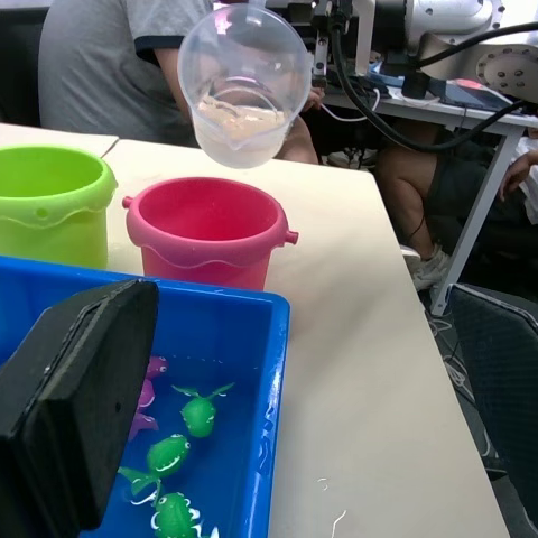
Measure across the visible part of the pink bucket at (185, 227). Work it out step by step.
Actual span ≈ 11.8 cm
Edge pixels: (126, 220), (295, 242)
Span in pixels = sqrt((295 - 126)^2 + (242 - 220)^2) = 170 px
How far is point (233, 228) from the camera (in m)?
0.383
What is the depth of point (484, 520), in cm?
24.9
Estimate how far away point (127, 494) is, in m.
0.218
